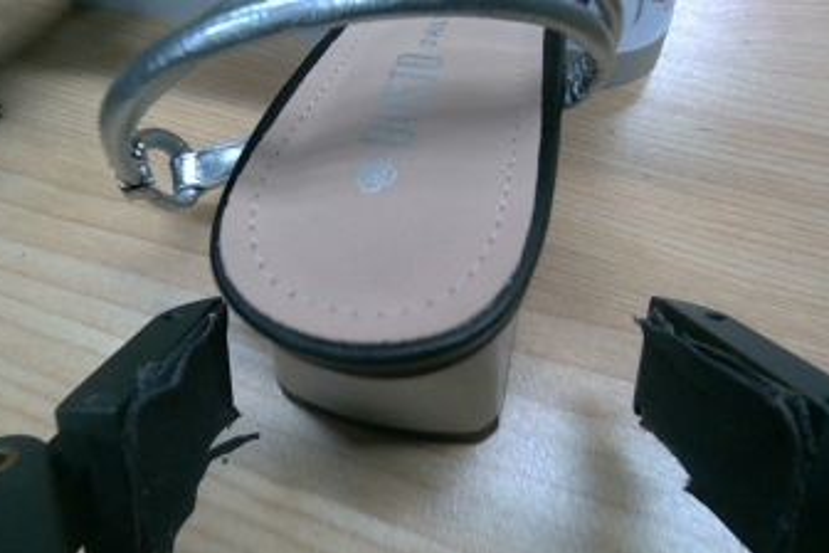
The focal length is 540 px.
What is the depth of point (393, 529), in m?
0.108
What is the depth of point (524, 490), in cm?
11.0
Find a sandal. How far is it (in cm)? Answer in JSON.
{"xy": [388, 176], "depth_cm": 8.8}
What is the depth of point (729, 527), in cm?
7.1
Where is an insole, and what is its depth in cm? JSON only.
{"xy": [378, 213], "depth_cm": 8.5}
